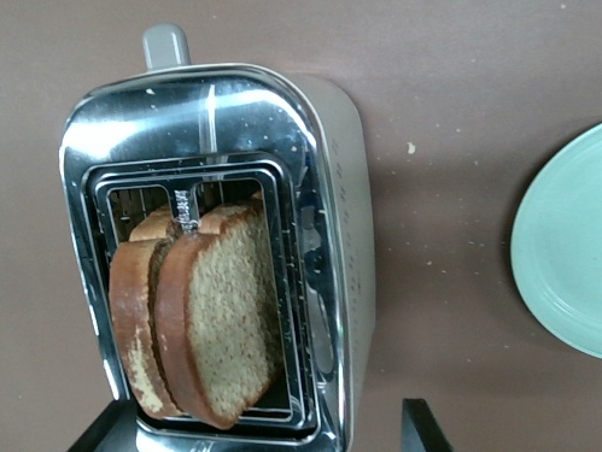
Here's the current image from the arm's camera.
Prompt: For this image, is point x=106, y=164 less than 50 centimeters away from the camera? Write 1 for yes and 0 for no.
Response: 1

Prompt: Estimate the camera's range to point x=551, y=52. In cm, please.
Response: 34.5 centimeters

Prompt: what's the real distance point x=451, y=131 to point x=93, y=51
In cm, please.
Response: 32.4 centimeters

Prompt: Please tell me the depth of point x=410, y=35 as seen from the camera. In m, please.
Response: 0.363 meters

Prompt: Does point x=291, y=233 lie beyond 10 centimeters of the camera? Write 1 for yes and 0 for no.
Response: 1

